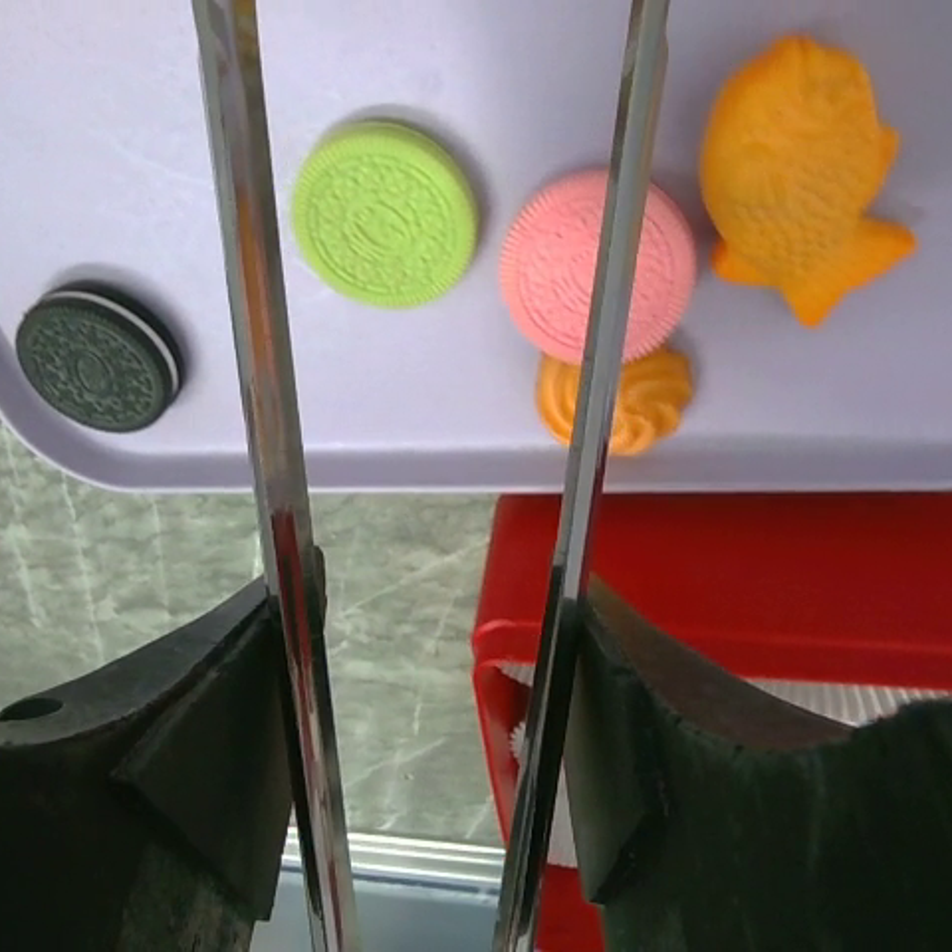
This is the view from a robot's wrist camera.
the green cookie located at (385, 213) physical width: 0.044 meters.
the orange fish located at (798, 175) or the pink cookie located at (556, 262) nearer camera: The orange fish.
